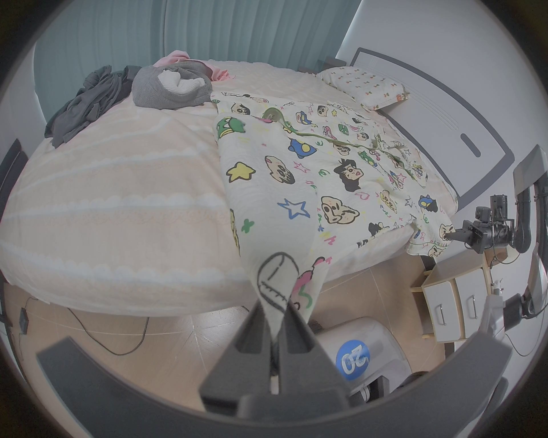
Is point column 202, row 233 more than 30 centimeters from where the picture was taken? No
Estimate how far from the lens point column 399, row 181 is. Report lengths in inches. 10.1 inches
